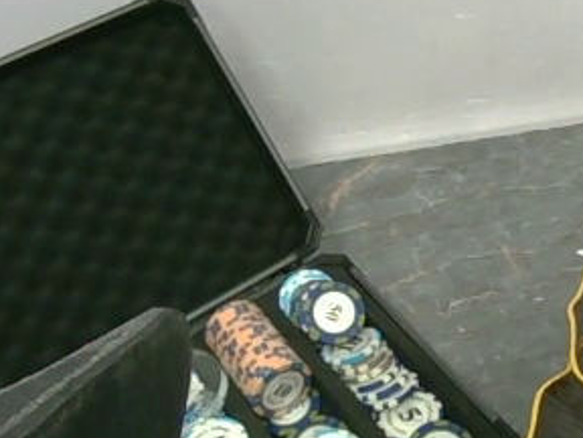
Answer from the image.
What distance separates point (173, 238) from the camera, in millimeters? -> 613
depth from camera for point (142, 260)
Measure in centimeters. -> 60.9
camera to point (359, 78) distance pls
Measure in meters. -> 0.738
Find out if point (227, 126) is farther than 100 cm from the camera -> Nope.
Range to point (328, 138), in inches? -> 30.4
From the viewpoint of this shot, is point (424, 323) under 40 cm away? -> Nope.
